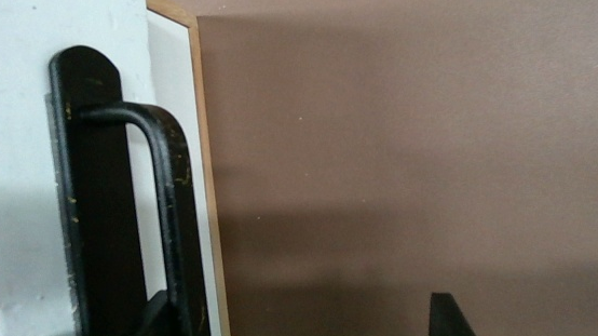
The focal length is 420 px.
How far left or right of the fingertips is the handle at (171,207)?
Left: 4.1 cm.
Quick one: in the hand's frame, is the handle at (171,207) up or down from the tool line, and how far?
Up: 4.9 cm.
